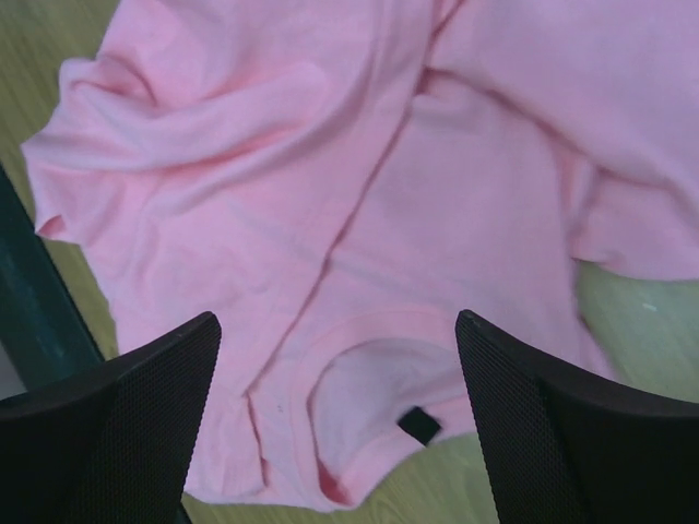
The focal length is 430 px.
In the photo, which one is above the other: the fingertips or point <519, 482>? The fingertips
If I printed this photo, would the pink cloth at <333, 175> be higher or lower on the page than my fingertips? Higher
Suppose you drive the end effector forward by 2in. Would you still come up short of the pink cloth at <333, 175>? Yes
